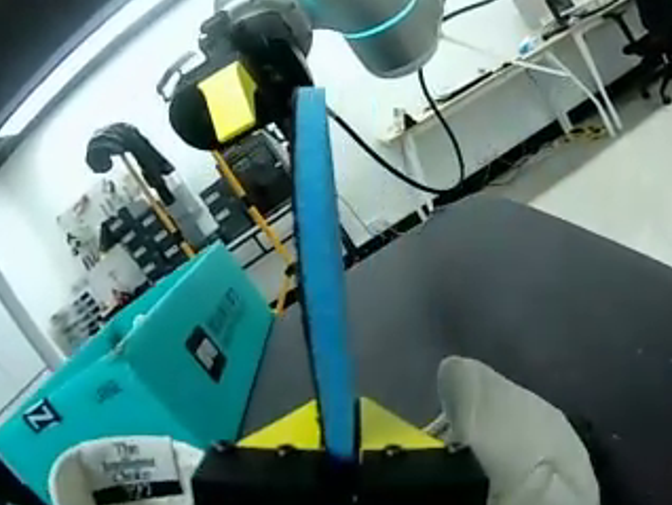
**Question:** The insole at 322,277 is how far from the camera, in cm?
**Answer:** Around 9.7 cm.

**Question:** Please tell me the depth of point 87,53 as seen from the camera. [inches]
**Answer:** Around 104.8 in.

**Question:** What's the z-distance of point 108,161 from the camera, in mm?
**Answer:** Around 2444 mm.

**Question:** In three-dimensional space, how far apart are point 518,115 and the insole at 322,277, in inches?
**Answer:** Around 135.1 in.

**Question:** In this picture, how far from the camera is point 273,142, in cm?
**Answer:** Around 273.4 cm.

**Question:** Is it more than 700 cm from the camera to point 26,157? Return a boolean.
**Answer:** False

